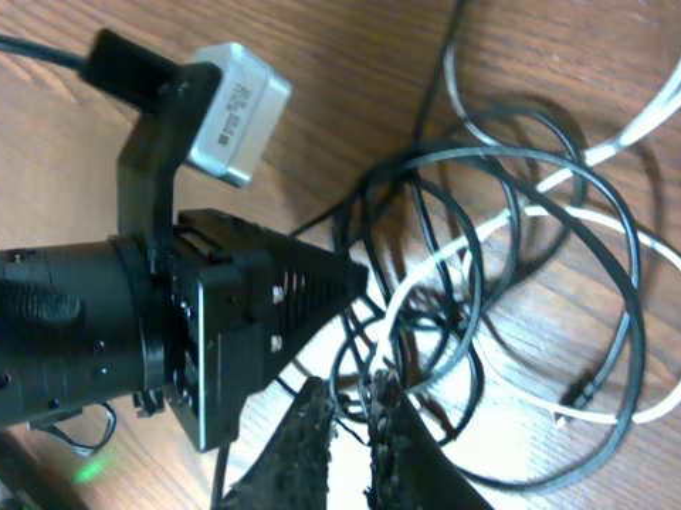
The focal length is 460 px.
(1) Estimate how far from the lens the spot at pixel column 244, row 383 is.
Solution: It's 15.0cm away.
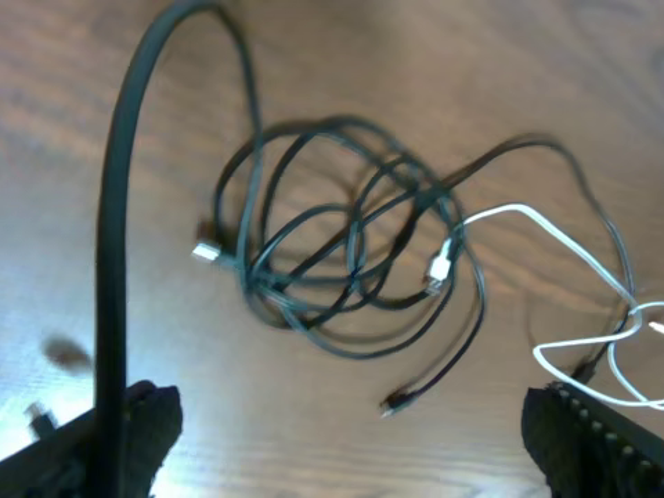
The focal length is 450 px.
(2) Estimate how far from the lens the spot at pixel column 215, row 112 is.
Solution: It's 25.8cm away.
